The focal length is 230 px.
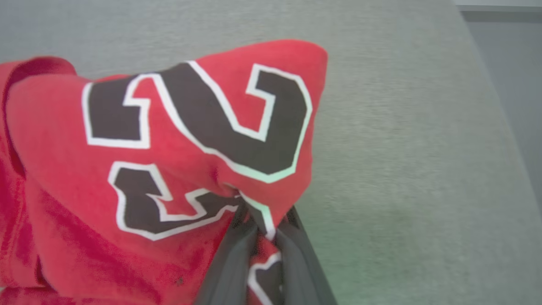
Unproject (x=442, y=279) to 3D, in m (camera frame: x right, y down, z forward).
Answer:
(0.113, 0.083, 0.148)

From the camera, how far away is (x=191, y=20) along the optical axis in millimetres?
212

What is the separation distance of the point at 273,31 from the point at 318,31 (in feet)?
0.14

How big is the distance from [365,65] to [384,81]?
2.2cm

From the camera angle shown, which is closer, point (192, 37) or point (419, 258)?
point (419, 258)

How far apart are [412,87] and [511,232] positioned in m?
0.13

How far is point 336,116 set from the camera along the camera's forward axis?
0.18 m

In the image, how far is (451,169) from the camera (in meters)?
0.17

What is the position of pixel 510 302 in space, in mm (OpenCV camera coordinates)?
(159, 100, 145)

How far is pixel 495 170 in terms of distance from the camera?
17.2 centimetres

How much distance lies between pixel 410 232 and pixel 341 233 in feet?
0.16

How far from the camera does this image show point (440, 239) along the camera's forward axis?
0.512 feet

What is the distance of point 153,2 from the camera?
0.730 feet

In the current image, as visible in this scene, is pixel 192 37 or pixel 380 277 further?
pixel 192 37

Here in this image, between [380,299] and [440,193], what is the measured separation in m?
0.09

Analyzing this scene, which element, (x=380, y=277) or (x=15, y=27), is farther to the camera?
(x=15, y=27)

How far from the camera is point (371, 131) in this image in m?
0.18

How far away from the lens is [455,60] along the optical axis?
0.21 metres

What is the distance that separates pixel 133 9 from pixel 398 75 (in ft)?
0.85

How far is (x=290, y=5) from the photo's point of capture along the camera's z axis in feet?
0.74

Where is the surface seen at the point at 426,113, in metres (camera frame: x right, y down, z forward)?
(0.126, -0.032, 0.187)
